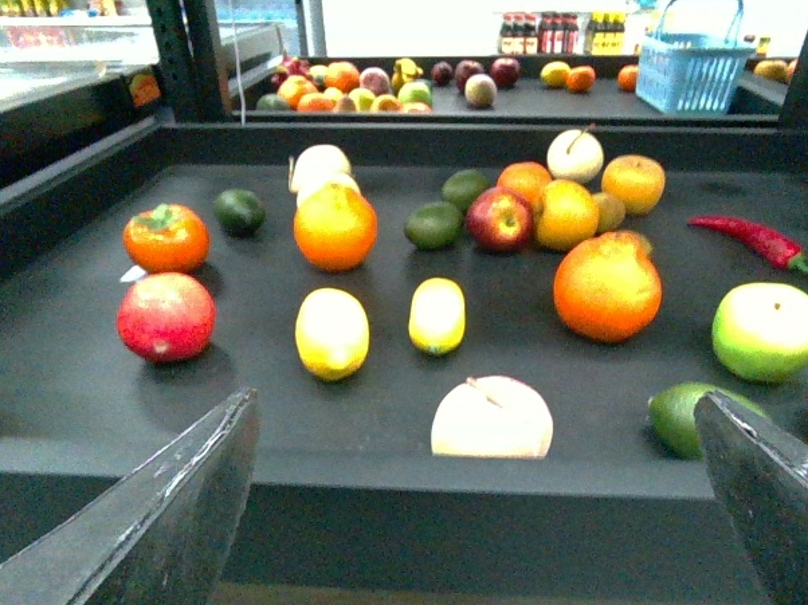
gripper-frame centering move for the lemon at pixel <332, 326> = 9.3 cm to the left, 18.8 cm down.
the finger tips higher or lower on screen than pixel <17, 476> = Higher.
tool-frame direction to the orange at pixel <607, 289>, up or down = Down.
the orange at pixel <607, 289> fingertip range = 42.1 cm.
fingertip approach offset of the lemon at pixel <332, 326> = 30.6 cm.
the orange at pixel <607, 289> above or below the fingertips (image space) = Above.
